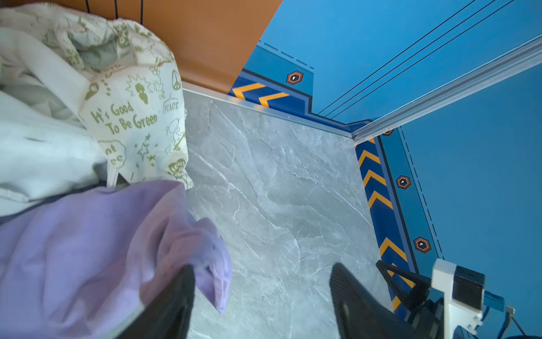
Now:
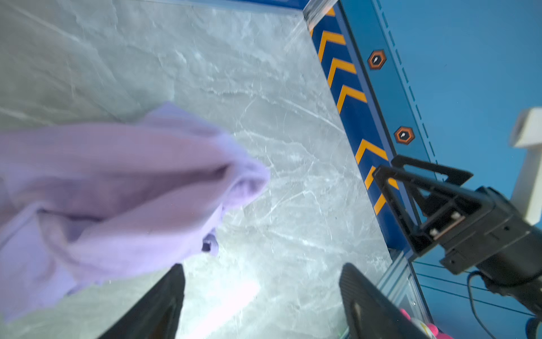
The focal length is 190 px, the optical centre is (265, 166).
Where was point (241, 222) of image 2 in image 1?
[297, 271]
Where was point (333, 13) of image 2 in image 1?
[373, 141]
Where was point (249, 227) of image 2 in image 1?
[301, 278]
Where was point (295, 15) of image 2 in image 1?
[347, 136]
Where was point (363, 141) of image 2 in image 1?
[387, 239]
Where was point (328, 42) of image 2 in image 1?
[366, 158]
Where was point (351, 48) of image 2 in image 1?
[384, 167]
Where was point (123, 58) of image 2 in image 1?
[257, 146]
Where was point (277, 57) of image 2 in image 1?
[334, 162]
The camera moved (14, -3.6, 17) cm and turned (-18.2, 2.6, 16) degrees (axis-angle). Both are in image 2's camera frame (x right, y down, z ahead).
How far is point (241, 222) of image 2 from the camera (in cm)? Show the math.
In image 1: (297, 271)
Lens distortion: small, but non-square pixels can throw off triangulation
Depth ~ 34.0 cm
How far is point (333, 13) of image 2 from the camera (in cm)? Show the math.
In image 1: (373, 141)
Lens distortion: small, but non-square pixels can throw off triangulation
Depth ~ 54.2 cm
